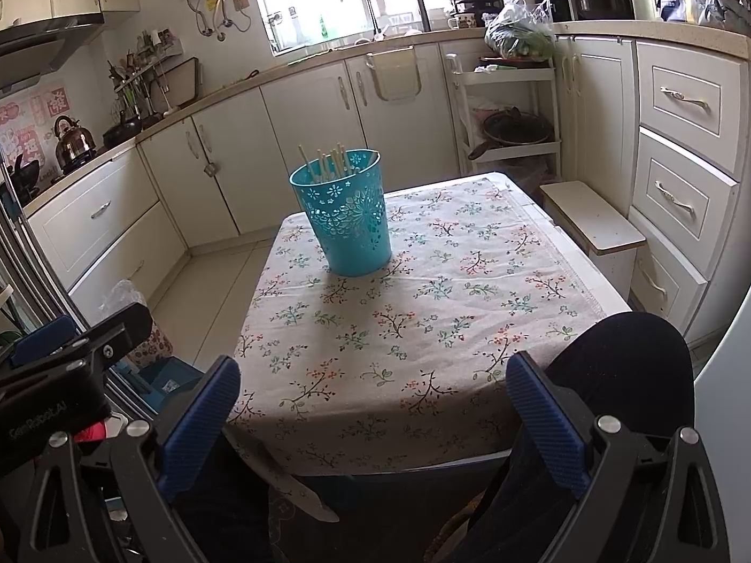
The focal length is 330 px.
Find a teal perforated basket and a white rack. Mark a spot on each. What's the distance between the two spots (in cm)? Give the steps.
Teal perforated basket: pixel (345, 211), depth ~ 42.2 cm
White rack: pixel (461, 78), depth ~ 91.1 cm
Offset across the image ~ 62.0 cm
Depth offset = 91.1 - 42.2 = 48.9 cm
Straight-line distance = sqrt(offset across the image**2 + depth offset**2) = sqrt(62.0**2 + 48.9**2) = 79.0 cm
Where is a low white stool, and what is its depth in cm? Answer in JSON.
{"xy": [609, 240], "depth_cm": 65.9}
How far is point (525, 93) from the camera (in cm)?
110.8
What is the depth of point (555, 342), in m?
0.300
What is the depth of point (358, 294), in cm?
45.5
